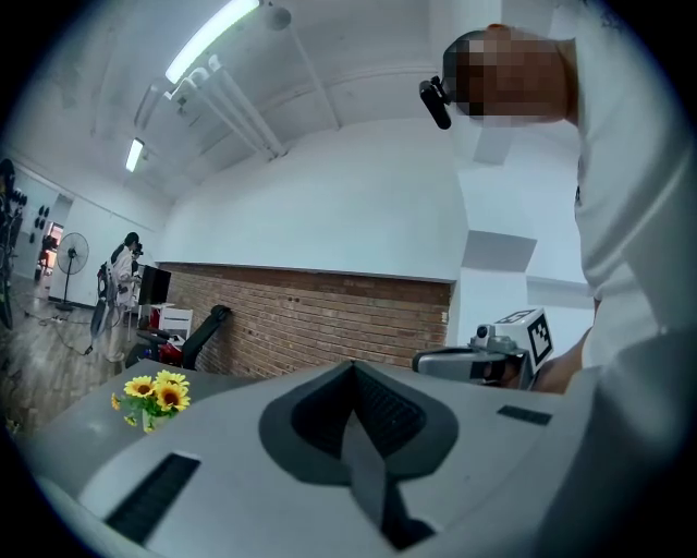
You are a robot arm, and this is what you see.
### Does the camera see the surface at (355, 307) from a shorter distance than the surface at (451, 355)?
no

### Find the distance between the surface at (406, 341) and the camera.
roughly 967 mm

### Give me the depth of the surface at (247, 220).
roughly 1455 mm

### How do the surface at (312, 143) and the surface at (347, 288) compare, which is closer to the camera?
the surface at (347, 288)

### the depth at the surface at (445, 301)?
roughly 947 mm

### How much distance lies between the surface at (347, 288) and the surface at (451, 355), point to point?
roughly 1007 mm

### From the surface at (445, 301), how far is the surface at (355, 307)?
roughly 591 mm

